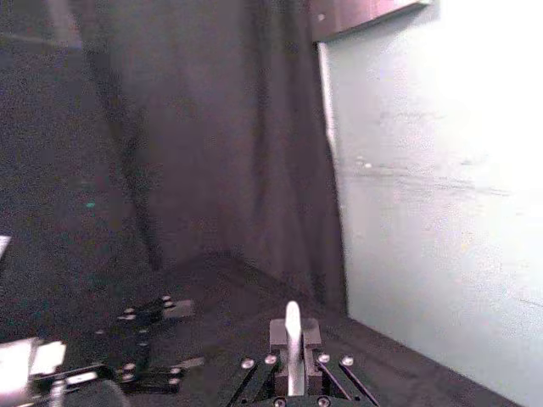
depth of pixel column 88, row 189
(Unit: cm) 64.9cm
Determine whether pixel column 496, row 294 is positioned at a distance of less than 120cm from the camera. yes
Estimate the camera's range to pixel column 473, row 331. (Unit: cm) 66.6cm
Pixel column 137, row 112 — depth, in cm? 66.5cm
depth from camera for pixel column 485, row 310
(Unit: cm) 63.5cm
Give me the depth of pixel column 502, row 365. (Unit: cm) 63.9cm
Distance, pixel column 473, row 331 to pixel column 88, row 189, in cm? 81.6cm
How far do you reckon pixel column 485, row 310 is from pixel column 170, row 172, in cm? 69.0cm
